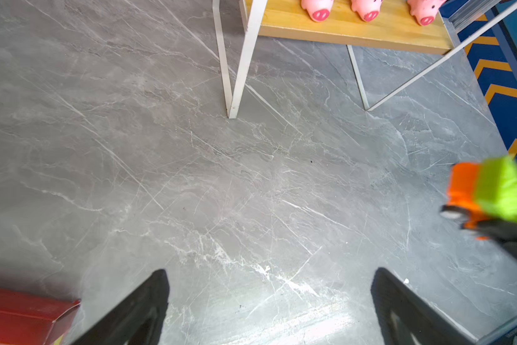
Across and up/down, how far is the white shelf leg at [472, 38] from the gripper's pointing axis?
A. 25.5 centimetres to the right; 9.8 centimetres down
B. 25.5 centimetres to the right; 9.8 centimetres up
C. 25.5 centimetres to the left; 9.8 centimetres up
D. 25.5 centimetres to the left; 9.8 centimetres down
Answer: B.
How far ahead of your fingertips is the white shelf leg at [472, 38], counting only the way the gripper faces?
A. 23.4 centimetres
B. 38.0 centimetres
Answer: A.
